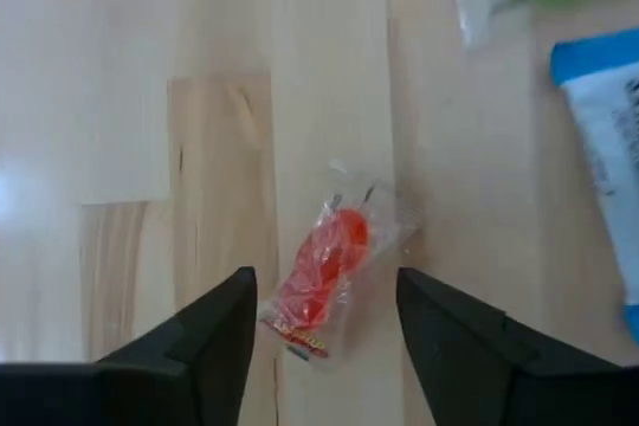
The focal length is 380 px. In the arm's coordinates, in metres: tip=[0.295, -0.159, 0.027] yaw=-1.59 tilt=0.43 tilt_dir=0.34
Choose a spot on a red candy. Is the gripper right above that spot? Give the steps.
Red candy: at (323, 271)
Going straight down, the gripper lands at: (334, 274)
Offset right in the picture ≈ -0.004 m
Offset up in the picture ≈ 0.001 m
Picture right, in the arm's axes = (cos(yaw), sin(yaw)) = (cos(-1.59), sin(-1.59)) = (-0.019, -1.000)
Picture up, in the arm's axes = (-sin(yaw), cos(yaw)) = (1.000, -0.019)
Move = offset right × picture right + offset up × picture up = -0.004 × (-0.019, -1.000) + 0.001 × (1.000, -0.019) = (0.001, 0.004) m
Goal = tip + move = (0.295, -0.159) + (0.001, 0.004) = (0.296, -0.155) m
Distance to move = √(0.001² + 0.004²) = 0.004 m
Lined up (within 0.02 m)? 0.004 < 0.02, so yes
